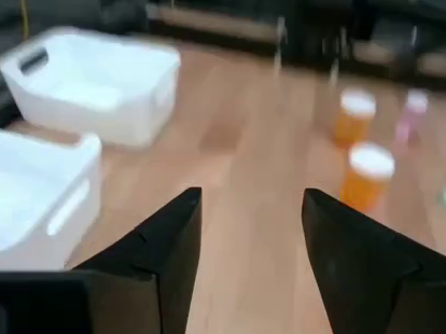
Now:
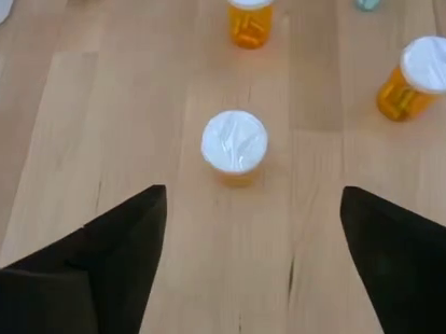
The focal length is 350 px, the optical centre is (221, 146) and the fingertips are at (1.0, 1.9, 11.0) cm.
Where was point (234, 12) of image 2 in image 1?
[351, 182]
